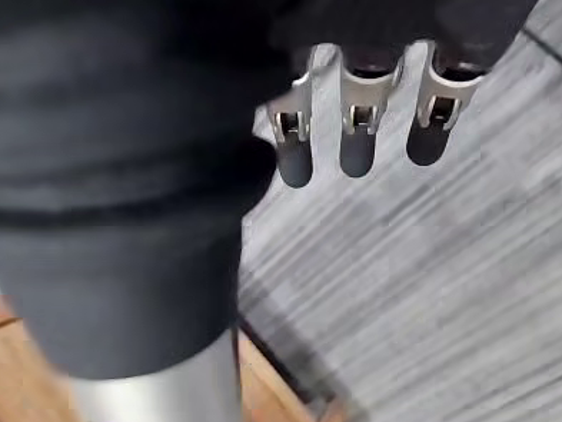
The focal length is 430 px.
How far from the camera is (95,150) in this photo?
48 mm

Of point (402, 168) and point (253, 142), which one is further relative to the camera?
point (402, 168)

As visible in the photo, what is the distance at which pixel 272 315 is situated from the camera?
769mm

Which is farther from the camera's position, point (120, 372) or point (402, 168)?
point (402, 168)

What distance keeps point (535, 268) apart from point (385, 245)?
0.209 m

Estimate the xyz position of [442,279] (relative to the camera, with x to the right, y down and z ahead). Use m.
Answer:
(0.239, 0.103, 0.612)

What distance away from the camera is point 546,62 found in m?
0.494

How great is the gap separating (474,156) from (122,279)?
580mm

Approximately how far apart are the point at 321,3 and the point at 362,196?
23.26 inches

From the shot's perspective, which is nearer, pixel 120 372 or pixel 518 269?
pixel 120 372

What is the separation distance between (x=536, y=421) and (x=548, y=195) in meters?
0.340

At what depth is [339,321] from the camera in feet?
2.322

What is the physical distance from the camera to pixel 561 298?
54.2 centimetres

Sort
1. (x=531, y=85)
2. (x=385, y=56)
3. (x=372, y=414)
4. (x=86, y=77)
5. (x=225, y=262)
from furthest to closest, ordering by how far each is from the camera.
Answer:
(x=372, y=414) > (x=531, y=85) > (x=385, y=56) > (x=225, y=262) > (x=86, y=77)

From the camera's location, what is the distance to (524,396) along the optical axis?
59.2 centimetres

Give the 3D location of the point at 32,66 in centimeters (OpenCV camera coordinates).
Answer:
(-2.2, -1.3, 4.2)

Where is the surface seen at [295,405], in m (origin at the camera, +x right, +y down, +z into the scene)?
(0.023, 0.300, 0.657)

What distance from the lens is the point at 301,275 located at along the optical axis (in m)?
0.723

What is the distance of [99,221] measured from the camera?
0.169 ft

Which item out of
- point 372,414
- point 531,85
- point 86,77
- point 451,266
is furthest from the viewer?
point 372,414

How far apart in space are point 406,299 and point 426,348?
0.276ft

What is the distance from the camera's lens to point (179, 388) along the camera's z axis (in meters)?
0.065

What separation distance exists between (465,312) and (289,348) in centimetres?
31.8
